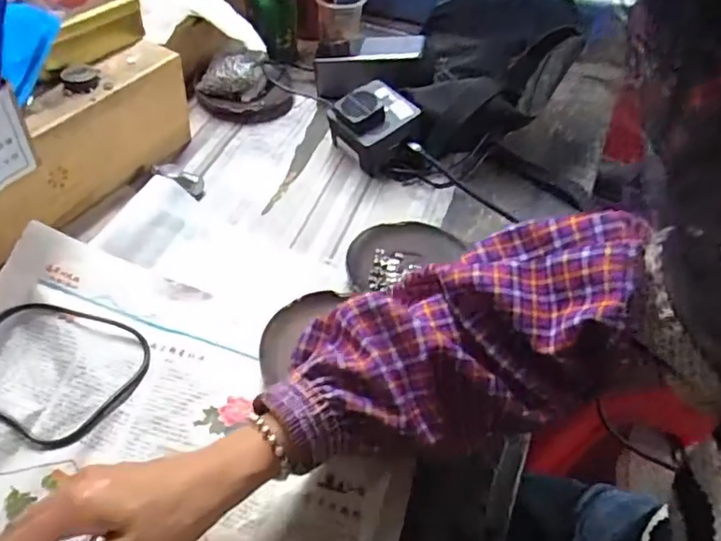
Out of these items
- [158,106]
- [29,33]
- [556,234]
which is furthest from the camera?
[158,106]

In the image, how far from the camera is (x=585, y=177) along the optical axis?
2.181 feet

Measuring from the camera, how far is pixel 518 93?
0.67 metres

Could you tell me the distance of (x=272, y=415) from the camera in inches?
12.15

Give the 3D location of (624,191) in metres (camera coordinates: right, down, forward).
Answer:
(0.311, -0.093, 0.719)

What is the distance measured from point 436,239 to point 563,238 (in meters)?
0.23

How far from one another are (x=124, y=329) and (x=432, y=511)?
27.3 cm

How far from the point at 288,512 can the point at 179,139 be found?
0.42 metres

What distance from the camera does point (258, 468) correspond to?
29.8 cm

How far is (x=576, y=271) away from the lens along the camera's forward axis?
30.9 centimetres

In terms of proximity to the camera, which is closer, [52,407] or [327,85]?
[52,407]

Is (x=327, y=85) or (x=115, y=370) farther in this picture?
(x=327, y=85)

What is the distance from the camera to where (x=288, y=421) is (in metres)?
0.31

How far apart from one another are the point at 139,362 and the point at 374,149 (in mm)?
327

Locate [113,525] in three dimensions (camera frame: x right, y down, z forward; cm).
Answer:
(-12.6, 13.0, 27.2)

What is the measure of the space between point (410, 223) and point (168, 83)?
0.28 metres

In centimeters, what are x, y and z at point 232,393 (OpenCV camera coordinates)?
(-9.9, 9.5, 42.5)

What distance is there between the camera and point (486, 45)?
0.72 metres

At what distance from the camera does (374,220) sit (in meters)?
0.58

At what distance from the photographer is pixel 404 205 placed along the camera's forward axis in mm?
600

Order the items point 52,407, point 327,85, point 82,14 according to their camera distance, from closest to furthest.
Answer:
point 52,407, point 82,14, point 327,85

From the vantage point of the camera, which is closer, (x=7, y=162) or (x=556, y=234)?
(x=556, y=234)

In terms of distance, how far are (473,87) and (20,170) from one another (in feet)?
1.46
